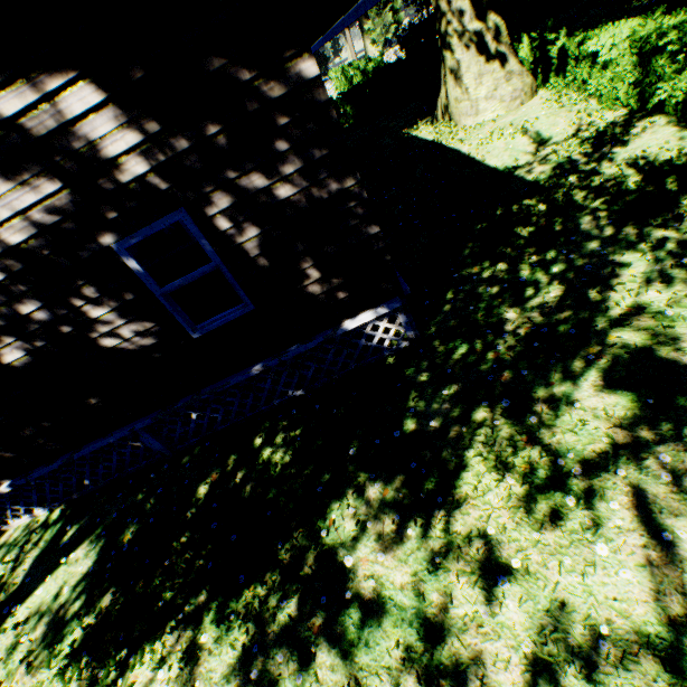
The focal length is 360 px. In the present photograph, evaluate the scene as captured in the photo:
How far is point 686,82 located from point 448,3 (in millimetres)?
7045

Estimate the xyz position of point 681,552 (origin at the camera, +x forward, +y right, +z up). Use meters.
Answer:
(3.02, 2.85, -1.76)

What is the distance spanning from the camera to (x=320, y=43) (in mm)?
8525

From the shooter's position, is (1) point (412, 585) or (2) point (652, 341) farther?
(2) point (652, 341)

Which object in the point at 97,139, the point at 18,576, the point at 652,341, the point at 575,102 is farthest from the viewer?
the point at 575,102

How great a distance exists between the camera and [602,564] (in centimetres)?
317

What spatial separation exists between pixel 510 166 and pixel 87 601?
12.7 metres

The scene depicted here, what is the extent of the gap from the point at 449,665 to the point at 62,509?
730cm

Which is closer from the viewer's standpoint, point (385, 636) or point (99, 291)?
point (385, 636)

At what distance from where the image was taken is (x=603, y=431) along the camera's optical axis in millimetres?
3952

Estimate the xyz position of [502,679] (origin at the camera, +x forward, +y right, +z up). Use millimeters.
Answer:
(2913, 1294, -2727)

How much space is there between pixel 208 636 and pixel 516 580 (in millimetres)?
3434

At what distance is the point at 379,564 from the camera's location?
3908mm

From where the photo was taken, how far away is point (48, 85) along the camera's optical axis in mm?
3483

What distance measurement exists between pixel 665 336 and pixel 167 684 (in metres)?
7.03

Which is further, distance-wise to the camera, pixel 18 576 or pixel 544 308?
pixel 18 576

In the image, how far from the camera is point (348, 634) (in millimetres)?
3562

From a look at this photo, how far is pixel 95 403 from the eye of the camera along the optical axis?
5710mm

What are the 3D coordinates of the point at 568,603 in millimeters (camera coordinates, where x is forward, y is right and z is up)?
(3075, 1932, -2229)

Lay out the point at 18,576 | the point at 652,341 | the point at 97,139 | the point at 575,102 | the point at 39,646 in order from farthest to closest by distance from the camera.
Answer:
1. the point at 575,102
2. the point at 18,576
3. the point at 39,646
4. the point at 652,341
5. the point at 97,139

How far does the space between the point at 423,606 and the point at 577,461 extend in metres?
2.19

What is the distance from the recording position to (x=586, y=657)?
282 cm

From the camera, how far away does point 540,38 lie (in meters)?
11.3
